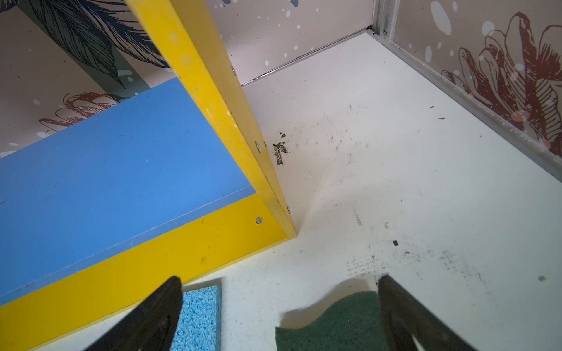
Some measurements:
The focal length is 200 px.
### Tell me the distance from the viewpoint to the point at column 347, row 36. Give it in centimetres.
about 50 cm

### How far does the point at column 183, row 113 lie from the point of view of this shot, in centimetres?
about 21 cm

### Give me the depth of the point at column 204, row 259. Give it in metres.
about 0.27 m

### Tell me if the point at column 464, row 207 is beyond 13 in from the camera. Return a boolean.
false

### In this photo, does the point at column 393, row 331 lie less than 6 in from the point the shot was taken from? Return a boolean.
true

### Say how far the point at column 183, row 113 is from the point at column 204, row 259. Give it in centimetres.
about 18 cm

